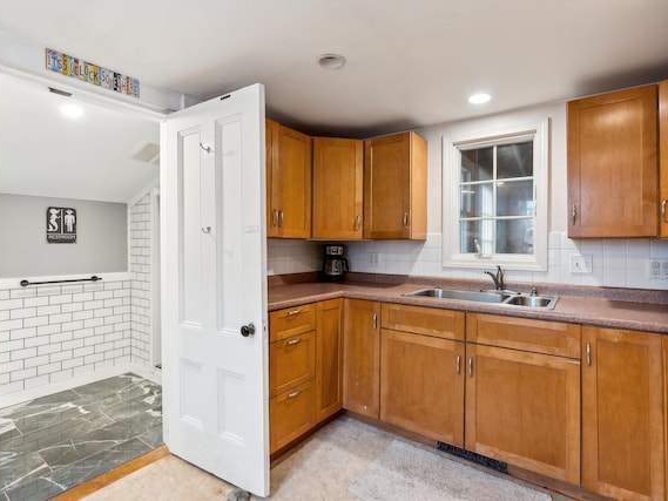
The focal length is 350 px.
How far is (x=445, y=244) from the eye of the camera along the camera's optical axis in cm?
279

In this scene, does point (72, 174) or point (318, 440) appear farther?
point (72, 174)

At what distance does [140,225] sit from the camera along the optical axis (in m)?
3.72

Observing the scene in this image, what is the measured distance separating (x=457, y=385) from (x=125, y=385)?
2943mm

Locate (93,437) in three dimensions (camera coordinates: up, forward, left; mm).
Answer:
(-1239, 2426, 1592)

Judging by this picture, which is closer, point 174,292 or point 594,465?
point 594,465

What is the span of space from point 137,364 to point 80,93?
9.25ft

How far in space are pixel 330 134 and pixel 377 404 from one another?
2.19m

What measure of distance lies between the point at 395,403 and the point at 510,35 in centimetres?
214

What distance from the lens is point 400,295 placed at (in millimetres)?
2352

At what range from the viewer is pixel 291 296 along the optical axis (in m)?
2.30

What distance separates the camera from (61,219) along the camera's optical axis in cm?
348

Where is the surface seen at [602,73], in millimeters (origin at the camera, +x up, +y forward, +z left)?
(976, 1891, -1482)

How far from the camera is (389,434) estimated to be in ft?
7.87

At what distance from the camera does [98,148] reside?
9.66 feet

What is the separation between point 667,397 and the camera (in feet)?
4.80

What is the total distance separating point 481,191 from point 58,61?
8.75 feet

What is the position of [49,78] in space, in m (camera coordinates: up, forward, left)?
(0.80, 1.70, 1.31)

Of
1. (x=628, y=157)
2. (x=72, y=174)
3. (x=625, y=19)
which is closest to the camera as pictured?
(x=625, y=19)

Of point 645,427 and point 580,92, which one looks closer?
point 645,427

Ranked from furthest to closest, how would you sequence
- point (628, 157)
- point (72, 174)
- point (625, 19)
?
1. point (72, 174)
2. point (628, 157)
3. point (625, 19)

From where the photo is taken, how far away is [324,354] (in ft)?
7.78

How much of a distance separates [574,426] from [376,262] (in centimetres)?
183
